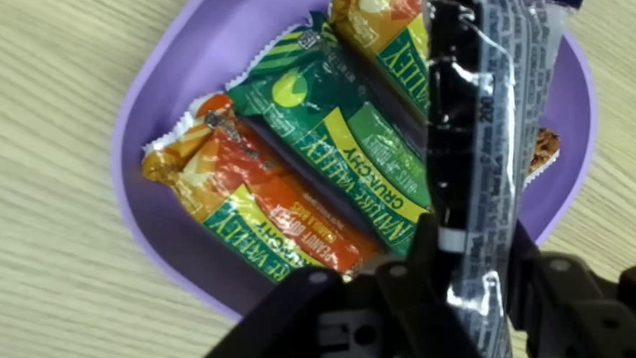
- Range to the spot at (107,105)?
- Approximately 223 mm
- If I'm looking through this camera, how far away is the navy-wrapped bar located at (489,108)?
- Approximately 125 mm
- Distance from the spot at (150,139) to the navy-wrapped bar located at (489,108)?
- Approximately 141 mm
- How far away from the viewer does the spot at (264,321) sit?
- Approximately 109 mm
- I'd like the distance from the camera to the spot at (73,209).
- Approximately 231 mm
- distance camera the spot at (87,291)
- Approximately 242 mm
- For the spot at (519,153) and the spot at (370,259), which is farther from the camera?
- The spot at (370,259)
- How much is the distance from the spot at (370,259) to the spot at (264,321)?
- Approximately 122 mm
